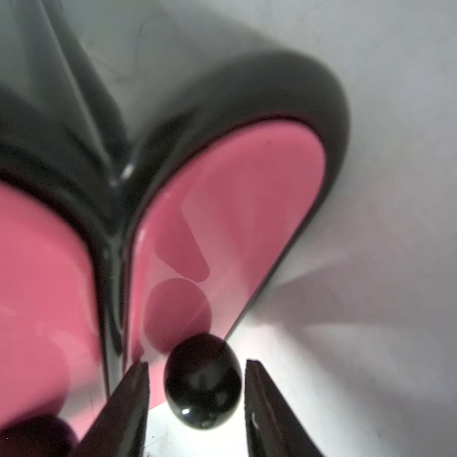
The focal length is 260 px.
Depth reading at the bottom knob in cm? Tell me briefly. Roughly 8.7 centimetres.
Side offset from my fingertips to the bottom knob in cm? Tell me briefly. Close to 0.1 centimetres to the right.
